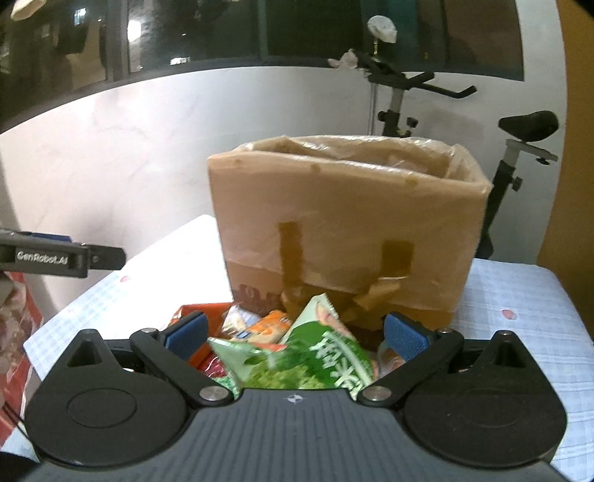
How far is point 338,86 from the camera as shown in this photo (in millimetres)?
1398

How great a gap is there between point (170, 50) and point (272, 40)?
57.1 centimetres

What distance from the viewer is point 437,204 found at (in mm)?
196

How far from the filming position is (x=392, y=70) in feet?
3.652

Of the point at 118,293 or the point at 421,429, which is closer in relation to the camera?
the point at 421,429

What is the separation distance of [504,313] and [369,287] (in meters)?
0.283

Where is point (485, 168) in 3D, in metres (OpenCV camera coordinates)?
(0.888, -0.359, 1.037)

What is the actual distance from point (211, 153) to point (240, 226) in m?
1.031

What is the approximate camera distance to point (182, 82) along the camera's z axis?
1003mm

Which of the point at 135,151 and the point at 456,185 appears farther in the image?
the point at 135,151

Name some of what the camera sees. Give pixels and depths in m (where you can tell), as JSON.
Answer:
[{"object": "orange packet", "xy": [269, 328], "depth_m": 0.286}, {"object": "red packet", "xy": [202, 309]}, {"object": "checked tablecloth", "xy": [520, 296], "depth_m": 0.364}, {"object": "cardboard box", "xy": [345, 230], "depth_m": 0.248}]

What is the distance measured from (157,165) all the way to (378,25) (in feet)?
5.237

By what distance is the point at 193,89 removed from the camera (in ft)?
3.413

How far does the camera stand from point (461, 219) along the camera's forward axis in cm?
19.3

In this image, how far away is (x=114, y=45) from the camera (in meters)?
0.849

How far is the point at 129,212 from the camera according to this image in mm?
1089

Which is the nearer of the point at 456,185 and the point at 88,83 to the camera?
the point at 456,185

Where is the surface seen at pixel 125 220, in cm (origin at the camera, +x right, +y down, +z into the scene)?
(-78.5, -10.9, 109.0)
